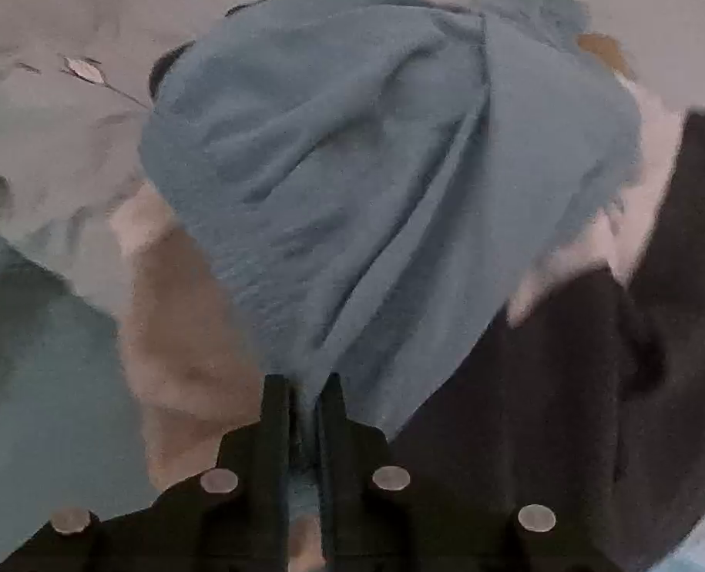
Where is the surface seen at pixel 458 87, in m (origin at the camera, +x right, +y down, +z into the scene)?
(0.043, -0.076, 0.171)

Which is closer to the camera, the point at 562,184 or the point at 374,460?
the point at 374,460

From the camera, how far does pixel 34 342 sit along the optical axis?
31.2cm

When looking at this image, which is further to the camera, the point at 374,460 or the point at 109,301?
the point at 109,301

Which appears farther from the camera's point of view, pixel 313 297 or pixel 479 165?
pixel 479 165

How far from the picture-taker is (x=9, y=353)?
0.306 m

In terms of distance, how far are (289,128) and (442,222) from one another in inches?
2.41

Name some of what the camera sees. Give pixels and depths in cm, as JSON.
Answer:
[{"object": "dark grey garment", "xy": [682, 339], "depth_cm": 16.4}, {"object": "towel-like garment", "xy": [374, 185], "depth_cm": 14.9}]

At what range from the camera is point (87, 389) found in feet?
0.982

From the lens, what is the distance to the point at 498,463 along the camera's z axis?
133mm

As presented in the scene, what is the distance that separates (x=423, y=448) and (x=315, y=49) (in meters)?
0.146

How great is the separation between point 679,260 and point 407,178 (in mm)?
156

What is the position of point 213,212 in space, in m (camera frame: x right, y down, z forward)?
(-0.047, -0.025, 0.156)

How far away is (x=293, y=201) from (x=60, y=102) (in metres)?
0.259

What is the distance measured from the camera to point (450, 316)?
0.420ft

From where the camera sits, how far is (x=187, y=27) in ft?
1.422

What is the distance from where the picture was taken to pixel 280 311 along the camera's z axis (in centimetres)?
13.2

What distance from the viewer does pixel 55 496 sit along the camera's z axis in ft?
0.853
